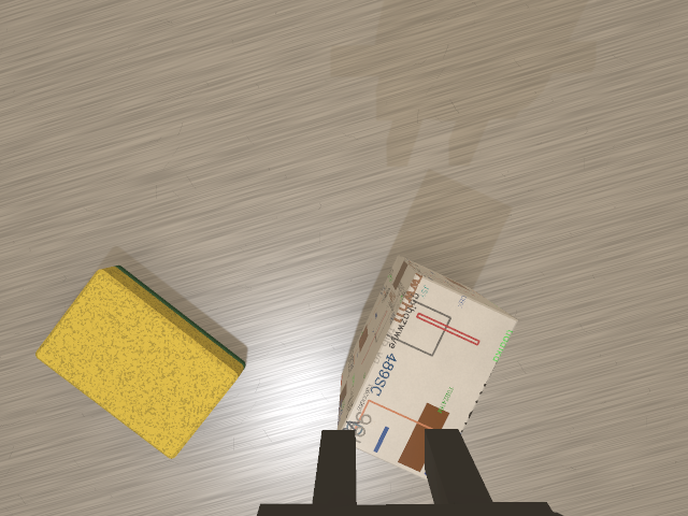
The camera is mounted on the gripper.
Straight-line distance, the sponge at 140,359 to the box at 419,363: seventeen centimetres.
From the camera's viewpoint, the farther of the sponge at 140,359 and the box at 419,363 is the sponge.
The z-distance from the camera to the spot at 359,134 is thirty-three centimetres.
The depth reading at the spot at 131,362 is thirty-two centimetres.
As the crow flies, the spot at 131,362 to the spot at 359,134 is nineteen centimetres.
